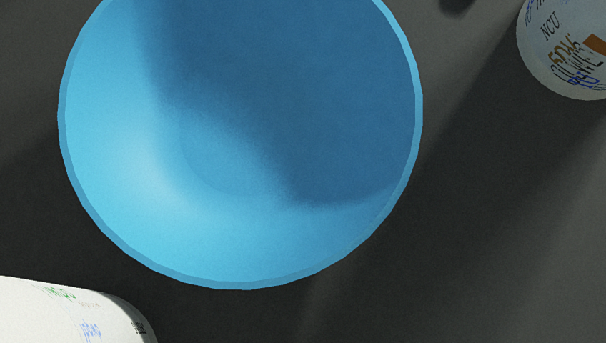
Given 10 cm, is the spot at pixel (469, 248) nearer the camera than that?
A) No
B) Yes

A

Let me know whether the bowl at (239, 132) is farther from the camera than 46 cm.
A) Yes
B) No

B

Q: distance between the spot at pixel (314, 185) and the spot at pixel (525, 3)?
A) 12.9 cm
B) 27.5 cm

A

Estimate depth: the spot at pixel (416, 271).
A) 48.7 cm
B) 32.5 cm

B

